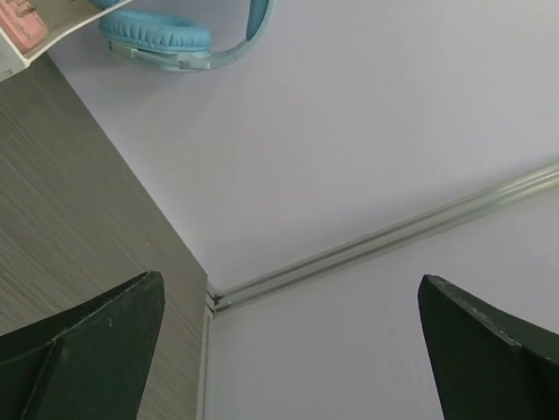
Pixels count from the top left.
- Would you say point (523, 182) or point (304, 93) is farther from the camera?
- point (523, 182)
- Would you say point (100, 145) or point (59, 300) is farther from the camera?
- point (100, 145)
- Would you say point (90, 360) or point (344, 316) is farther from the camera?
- point (344, 316)
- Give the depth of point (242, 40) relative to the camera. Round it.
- That's 56 cm.
